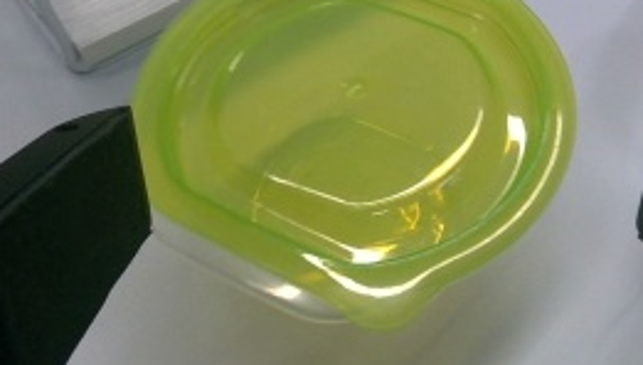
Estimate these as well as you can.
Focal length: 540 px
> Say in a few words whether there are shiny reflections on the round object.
Yes, there are.
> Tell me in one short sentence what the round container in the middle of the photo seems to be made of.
It seems to be made of plastic.
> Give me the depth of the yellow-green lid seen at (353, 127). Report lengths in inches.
6.9 inches
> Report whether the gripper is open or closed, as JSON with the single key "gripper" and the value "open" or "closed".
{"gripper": "open"}
